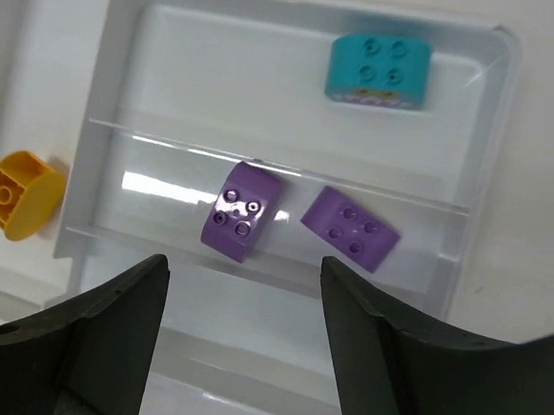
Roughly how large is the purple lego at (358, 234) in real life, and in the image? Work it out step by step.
Actual size ≈ 6.0 cm
Endpoints: (313, 201), (386, 255)
Apparent size = sqrt((386 - 313)^2 + (255 - 201)^2) = 91 px
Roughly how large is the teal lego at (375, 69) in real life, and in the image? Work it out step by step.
Actual size ≈ 5.9 cm
Endpoints: (329, 65), (427, 75)
Apparent size = sqrt((427 - 329)^2 + (75 - 65)^2) = 99 px
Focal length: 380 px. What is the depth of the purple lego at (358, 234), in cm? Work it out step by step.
Distance from the camera = focal length * actual size / apparent size = 380 * 6.0 / 91 = 25.1 cm
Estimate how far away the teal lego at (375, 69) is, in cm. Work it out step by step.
Distance from the camera = focal length * actual size / apparent size = 380 * 5.9 / 99 = 22.6 cm
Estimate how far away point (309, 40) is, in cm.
26.7
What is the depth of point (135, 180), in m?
0.291
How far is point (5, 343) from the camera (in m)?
0.063
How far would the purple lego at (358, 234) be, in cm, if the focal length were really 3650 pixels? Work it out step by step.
Distance from the camera = focal length * actual size / apparent size = 3650 * 6.0 / 91 = 240.7 cm
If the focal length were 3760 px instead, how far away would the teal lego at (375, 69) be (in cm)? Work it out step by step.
Distance from the camera = focal length * actual size / apparent size = 3760 * 5.9 / 99 = 224.1 cm
